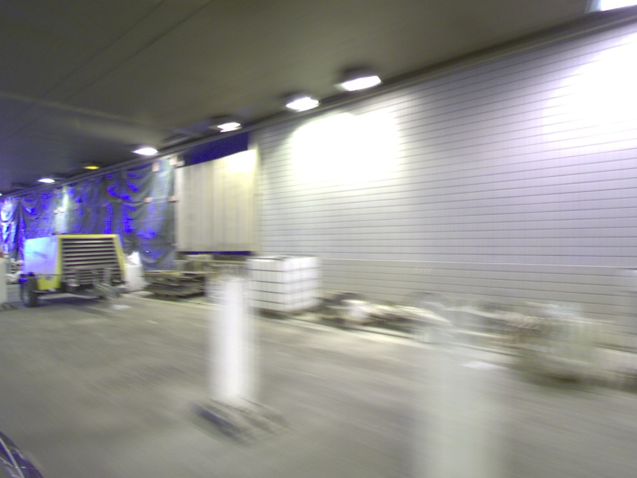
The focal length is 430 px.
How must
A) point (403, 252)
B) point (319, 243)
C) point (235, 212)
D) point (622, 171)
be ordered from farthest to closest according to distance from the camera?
point (235, 212) → point (319, 243) → point (403, 252) → point (622, 171)

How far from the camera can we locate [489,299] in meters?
6.55

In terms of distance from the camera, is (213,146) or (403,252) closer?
(403,252)

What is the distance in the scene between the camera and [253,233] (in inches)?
428

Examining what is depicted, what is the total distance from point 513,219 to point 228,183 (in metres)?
7.55

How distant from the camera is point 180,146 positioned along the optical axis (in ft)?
43.0

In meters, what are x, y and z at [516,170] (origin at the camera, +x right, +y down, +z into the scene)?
(3.02, -1.02, 6.34)

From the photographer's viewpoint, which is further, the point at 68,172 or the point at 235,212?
the point at 68,172

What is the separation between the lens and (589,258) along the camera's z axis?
567 cm

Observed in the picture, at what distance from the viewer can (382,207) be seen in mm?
8133

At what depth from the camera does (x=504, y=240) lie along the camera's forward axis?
255 inches

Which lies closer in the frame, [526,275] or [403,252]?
[526,275]

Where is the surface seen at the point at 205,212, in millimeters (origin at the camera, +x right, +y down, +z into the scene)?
(-3198, -736, 12372)

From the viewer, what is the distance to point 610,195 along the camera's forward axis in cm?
547

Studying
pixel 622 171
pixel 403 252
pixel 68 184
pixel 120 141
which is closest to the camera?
pixel 622 171

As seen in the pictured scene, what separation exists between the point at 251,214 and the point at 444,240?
5.34 meters

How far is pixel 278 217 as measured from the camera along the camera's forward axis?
10271 mm

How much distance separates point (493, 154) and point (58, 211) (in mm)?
20479

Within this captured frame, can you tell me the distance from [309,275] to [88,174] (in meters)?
13.5

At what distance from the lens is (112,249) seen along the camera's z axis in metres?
11.0

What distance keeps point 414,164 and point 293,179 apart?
3230mm

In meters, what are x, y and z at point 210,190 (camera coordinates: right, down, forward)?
(-3.01, -1.32, 12.19)

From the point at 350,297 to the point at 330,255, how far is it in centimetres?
145
